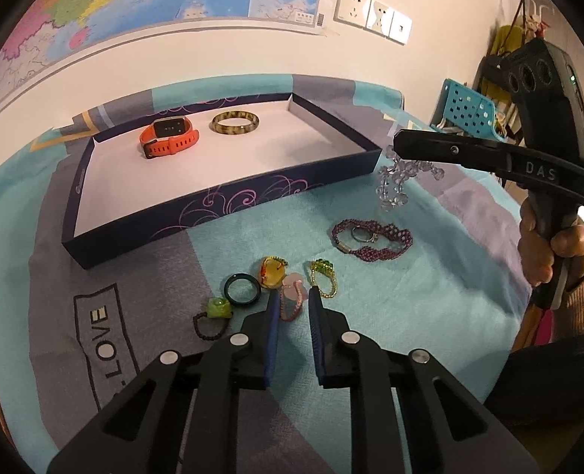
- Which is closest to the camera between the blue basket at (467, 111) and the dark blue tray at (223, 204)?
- It looks like the dark blue tray is nearer.
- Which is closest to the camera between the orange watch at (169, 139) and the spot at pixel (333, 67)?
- It looks like the orange watch at (169, 139) is nearer.
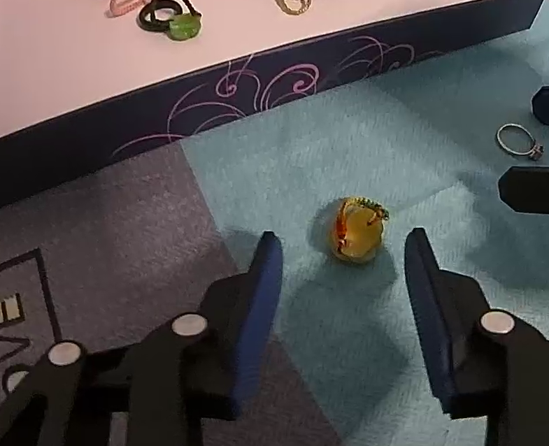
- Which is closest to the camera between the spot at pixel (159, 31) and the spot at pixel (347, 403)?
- It looks like the spot at pixel (347, 403) is nearer.
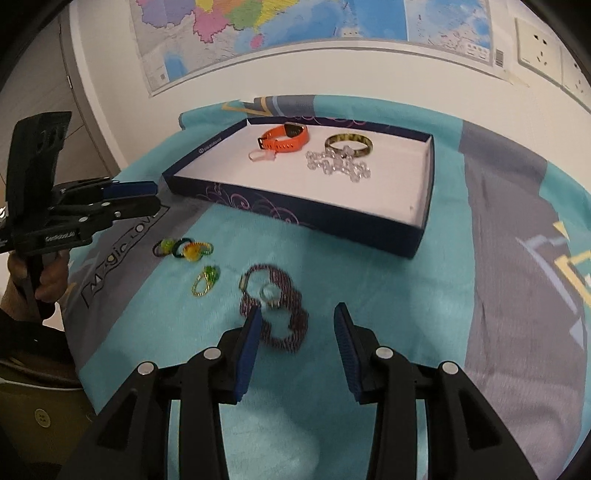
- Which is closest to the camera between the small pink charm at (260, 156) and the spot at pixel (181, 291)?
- It looks like the spot at pixel (181, 291) is nearer.
